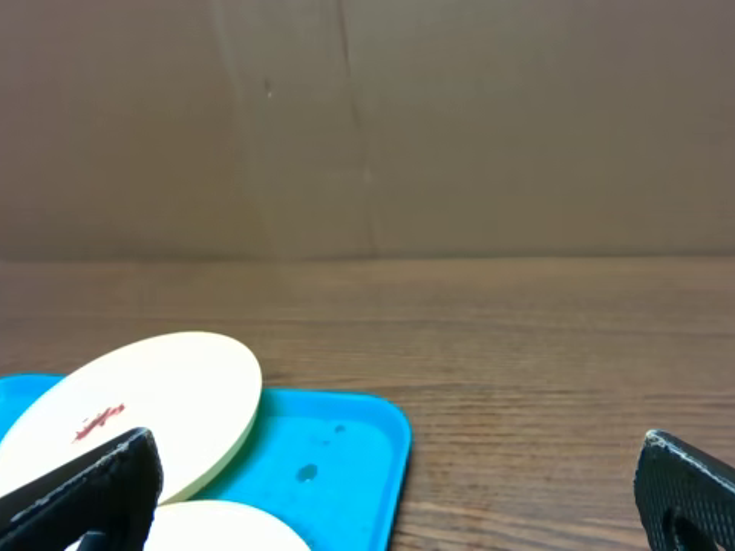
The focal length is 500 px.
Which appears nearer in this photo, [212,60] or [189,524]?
[189,524]

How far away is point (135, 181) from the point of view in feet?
2.287

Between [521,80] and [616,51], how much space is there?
0.301ft

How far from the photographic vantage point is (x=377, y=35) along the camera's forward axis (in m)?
0.520

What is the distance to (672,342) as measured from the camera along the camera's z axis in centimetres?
40.5

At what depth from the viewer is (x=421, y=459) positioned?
33.0 cm

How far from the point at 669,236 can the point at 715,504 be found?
555 millimetres

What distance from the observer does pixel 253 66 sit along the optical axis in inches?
22.59

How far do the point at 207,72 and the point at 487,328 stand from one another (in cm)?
43.6

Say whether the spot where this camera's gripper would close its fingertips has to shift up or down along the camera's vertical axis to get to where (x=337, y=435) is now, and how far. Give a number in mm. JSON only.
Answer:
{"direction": "down", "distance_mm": 80}

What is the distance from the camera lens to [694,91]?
0.462 meters

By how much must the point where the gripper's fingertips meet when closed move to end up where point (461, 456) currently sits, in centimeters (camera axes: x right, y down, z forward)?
(5.8, 8.6, 23.3)

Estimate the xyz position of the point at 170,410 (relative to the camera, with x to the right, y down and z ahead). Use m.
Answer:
(-0.152, 0.105, 0.394)

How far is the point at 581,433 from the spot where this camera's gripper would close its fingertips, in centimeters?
28.3

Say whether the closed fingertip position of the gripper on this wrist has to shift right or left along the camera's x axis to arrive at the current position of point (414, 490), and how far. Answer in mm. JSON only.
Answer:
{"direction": "right", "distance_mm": 24}

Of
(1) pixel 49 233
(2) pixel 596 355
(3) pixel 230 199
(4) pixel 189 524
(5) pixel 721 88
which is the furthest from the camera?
(1) pixel 49 233

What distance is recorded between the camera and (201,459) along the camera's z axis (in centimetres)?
34.2

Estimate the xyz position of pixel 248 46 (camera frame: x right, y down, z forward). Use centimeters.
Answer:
(-13.2, -25.7, 56.3)

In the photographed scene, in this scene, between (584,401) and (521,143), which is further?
(521,143)

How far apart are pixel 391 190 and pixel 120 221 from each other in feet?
1.355

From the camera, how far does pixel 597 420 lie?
339 mm

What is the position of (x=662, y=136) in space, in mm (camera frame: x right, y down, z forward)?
(302, -142, 489)

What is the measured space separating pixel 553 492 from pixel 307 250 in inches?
18.03

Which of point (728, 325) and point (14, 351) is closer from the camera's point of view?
point (728, 325)

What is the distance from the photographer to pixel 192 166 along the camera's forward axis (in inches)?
26.00

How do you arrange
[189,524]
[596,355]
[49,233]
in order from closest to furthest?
1. [189,524]
2. [596,355]
3. [49,233]

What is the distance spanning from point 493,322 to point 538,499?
0.206 metres
